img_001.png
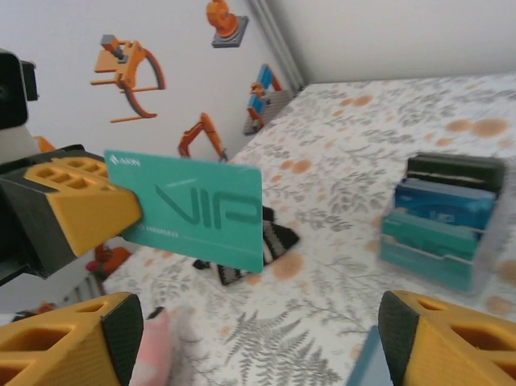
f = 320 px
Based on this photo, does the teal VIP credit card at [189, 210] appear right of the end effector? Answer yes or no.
no
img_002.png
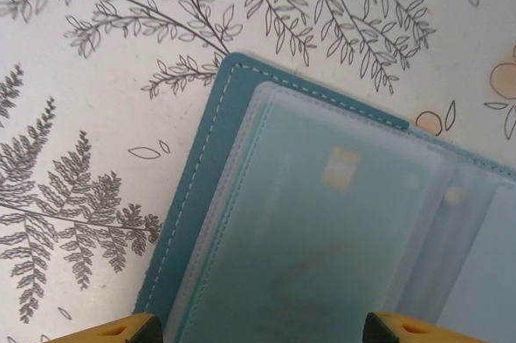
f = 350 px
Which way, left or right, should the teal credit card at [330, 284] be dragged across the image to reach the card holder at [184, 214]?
left
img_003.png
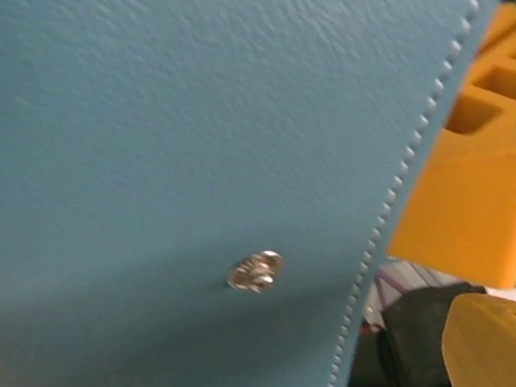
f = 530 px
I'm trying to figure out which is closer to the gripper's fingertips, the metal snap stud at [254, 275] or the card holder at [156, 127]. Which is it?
the metal snap stud
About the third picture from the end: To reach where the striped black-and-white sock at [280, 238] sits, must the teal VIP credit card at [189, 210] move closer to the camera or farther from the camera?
farther
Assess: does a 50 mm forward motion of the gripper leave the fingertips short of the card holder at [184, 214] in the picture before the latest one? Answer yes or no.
no
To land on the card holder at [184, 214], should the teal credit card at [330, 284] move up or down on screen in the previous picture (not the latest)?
up
